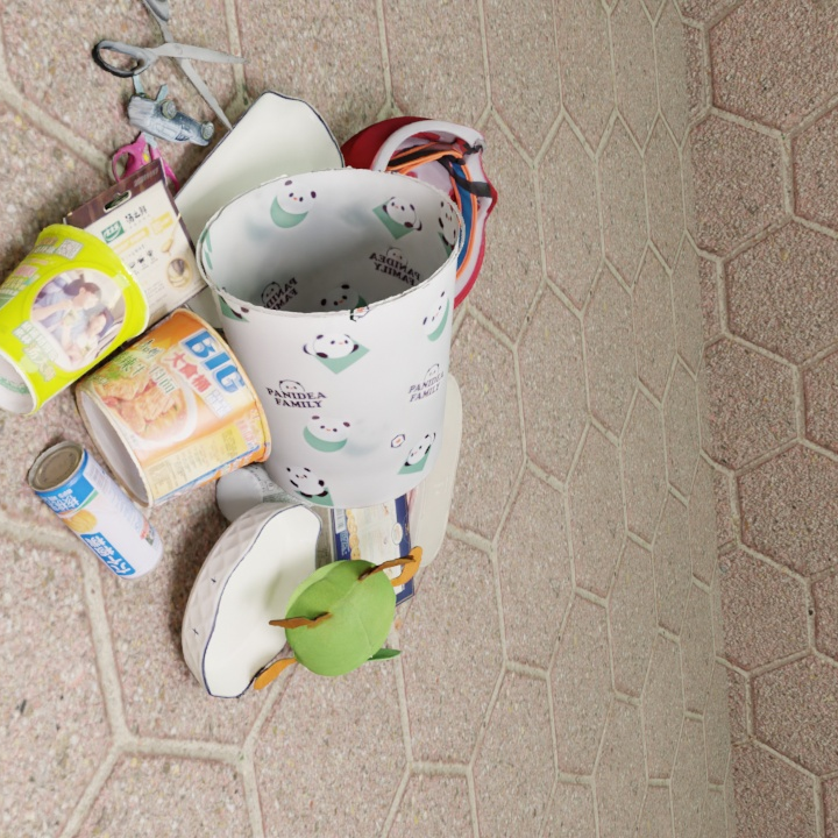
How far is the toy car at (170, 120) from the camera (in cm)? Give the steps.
Endpoints: (127, 103), (211, 137)
True size ~ 8.3 cm
Size in the image = sqrt((211 - 127)**2 + (137 - 103)**2) = 91 px
Focal length ~ 1070 px
Distance from the camera = focal length * true size / size in the image = 1070 * 8.3 / 91 = 97.6 cm
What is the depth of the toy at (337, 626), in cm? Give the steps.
Endpoints: (252, 687), (420, 548)
True size ~ 22.2 cm
Size in the image = sqrt((420 - 252)**2 + (687 - 548)**2) = 218 px
Distance from the camera = focal length * true size / size in the image = 1070 * 22.2 / 218 = 109.0 cm
